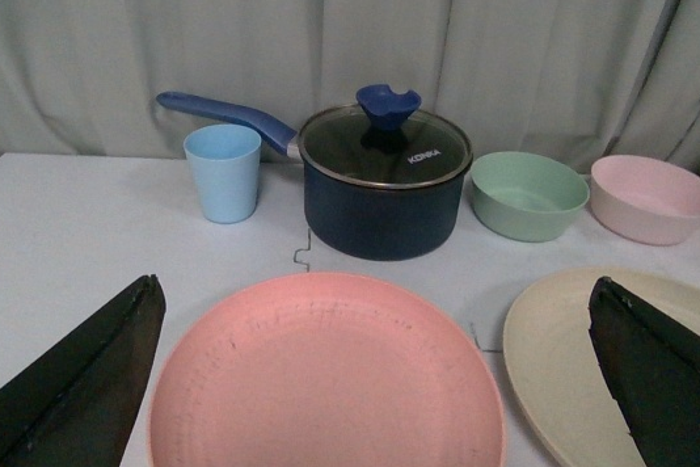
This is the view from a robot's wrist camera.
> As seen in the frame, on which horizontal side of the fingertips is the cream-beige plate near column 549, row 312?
right
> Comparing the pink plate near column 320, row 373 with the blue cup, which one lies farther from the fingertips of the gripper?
the blue cup
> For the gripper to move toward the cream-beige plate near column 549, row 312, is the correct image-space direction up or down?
down
